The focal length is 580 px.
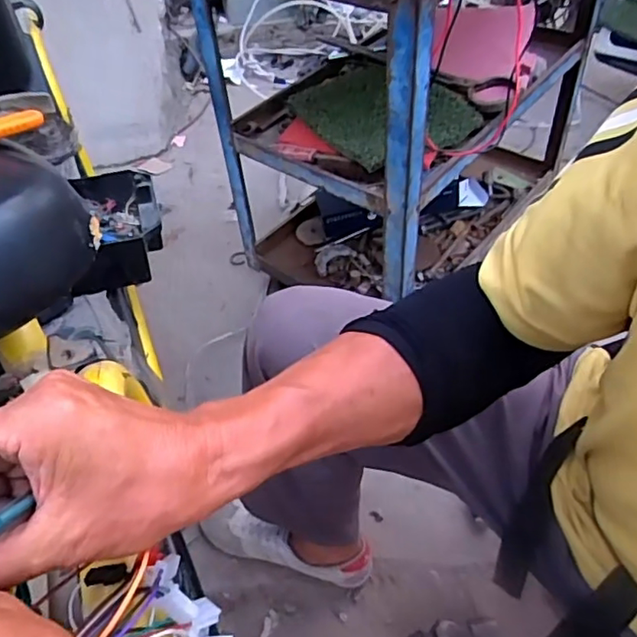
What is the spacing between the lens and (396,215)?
83.8cm

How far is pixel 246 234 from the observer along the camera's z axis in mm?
1171

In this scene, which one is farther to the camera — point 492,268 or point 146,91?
point 146,91

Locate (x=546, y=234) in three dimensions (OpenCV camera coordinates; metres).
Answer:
(0.130, -0.049, 0.341)

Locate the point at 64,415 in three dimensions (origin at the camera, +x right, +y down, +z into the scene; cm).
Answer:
(-11.1, 4.2, 24.8)

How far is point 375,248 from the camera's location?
1.233 metres

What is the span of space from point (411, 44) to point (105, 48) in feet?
4.738

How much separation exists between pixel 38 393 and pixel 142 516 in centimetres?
7.2

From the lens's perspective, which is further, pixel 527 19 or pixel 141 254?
pixel 527 19

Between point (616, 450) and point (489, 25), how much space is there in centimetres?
99.5

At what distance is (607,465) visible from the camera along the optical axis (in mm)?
408

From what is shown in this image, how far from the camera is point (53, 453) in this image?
243mm

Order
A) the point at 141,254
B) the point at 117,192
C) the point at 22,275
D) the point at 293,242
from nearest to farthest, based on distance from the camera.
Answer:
the point at 22,275, the point at 141,254, the point at 117,192, the point at 293,242

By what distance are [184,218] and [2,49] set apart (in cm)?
66.4

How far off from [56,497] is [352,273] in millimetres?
962

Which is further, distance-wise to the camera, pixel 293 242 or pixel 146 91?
pixel 146 91

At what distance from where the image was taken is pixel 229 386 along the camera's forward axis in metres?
1.129

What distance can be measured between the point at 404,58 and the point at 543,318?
0.437 metres

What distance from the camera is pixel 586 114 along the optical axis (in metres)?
1.745

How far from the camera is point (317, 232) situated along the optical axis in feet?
4.143

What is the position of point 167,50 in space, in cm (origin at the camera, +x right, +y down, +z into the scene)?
(-50.8, -89.6, 186.4)

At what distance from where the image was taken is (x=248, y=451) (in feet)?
0.957

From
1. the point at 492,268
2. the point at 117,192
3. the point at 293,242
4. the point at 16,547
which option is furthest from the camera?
the point at 293,242
